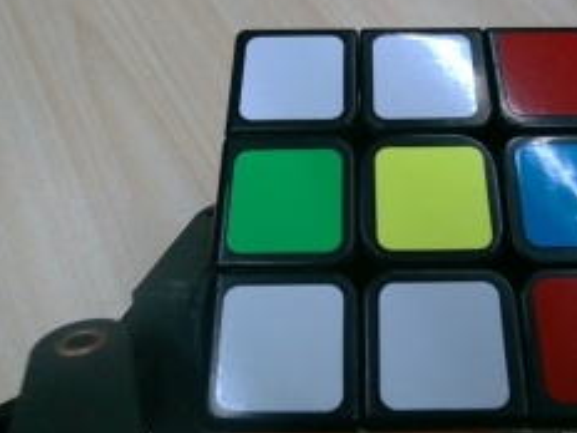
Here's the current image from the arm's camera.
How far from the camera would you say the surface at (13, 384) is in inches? 5.5
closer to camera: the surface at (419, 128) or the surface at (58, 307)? surface at (419, 128)
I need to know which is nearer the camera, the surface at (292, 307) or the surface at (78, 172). surface at (292, 307)
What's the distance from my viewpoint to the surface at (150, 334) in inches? 2.9
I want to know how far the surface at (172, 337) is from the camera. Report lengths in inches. 2.8
